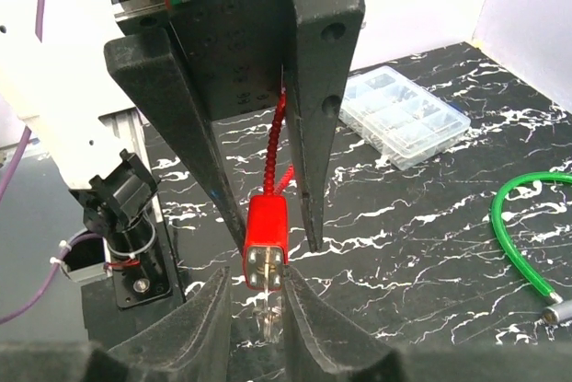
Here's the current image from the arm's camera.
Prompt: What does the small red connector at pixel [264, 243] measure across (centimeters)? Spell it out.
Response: two centimetres

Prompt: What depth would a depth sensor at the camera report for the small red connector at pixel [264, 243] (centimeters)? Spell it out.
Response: sixteen centimetres

